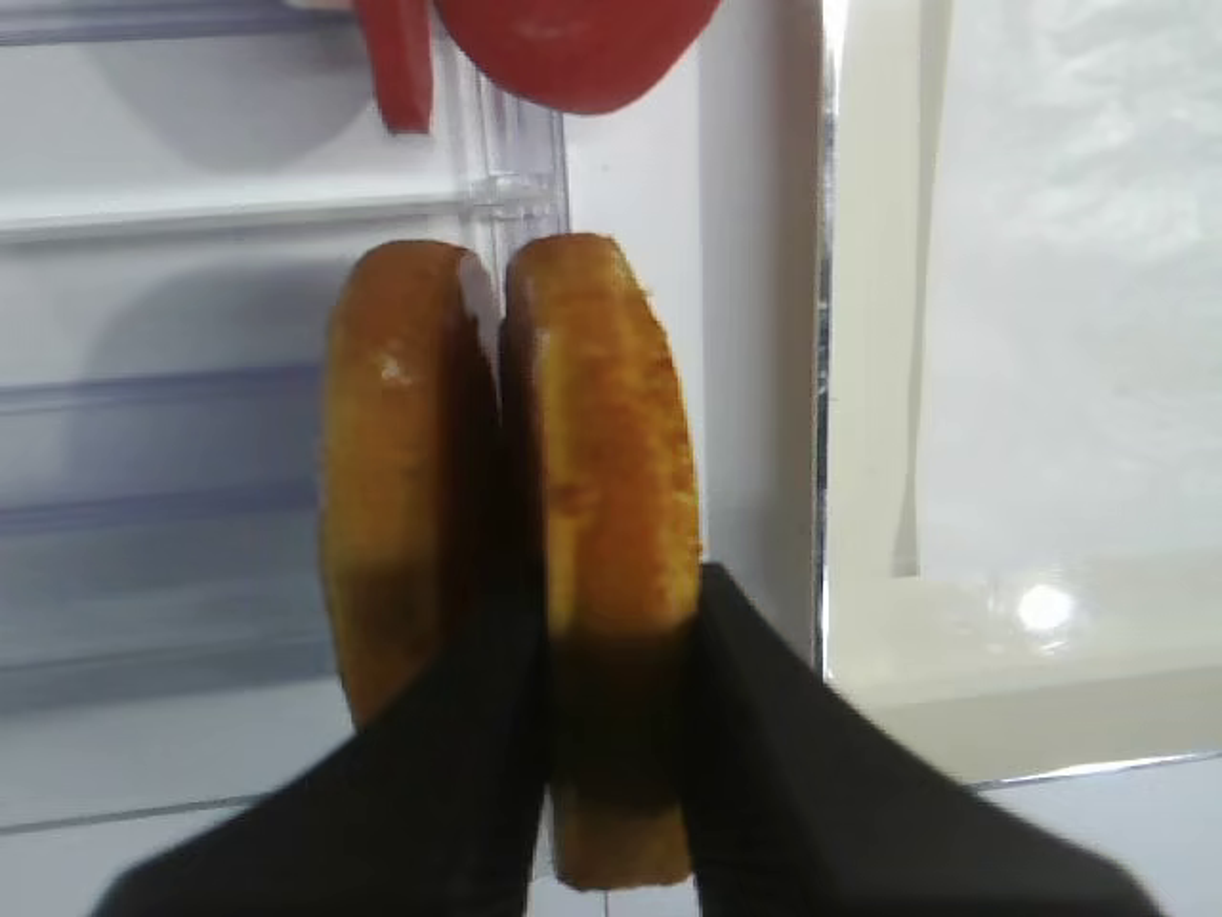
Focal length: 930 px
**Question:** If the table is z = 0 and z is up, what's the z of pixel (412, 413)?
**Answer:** Approximately 11.3cm.

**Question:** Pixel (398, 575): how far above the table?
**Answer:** Approximately 12.1cm.

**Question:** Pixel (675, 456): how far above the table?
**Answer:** Approximately 12.2cm.

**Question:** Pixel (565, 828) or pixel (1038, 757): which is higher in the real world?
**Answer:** Pixel (565, 828).

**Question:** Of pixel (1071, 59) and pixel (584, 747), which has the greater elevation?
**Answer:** Pixel (584, 747).

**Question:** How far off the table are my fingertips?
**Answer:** Approximately 11.2cm.

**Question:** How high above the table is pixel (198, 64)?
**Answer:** Approximately 0.0cm.

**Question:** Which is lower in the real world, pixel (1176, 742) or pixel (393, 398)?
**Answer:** Pixel (1176, 742).

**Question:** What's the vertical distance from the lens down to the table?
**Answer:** Approximately 21.9cm.

